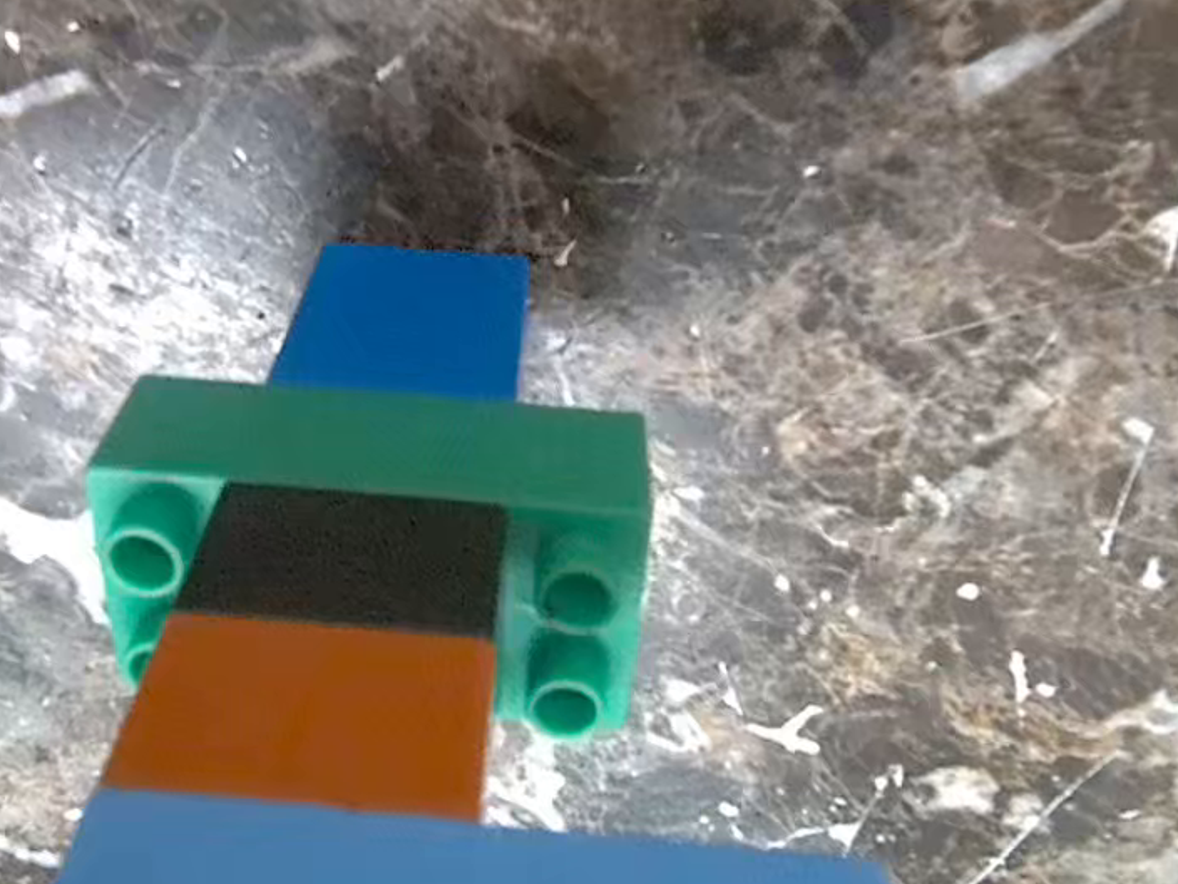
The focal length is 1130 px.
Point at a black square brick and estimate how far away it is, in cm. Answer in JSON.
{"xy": [343, 553], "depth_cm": 11.7}
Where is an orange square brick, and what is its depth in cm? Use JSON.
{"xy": [310, 712], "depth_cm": 10.0}
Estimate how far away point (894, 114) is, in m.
0.160
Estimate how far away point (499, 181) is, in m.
0.169
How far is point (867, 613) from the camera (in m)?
0.199
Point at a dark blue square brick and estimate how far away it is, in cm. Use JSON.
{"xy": [410, 318], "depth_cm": 15.7}
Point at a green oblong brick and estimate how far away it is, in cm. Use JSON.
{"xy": [360, 436], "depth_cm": 13.3}
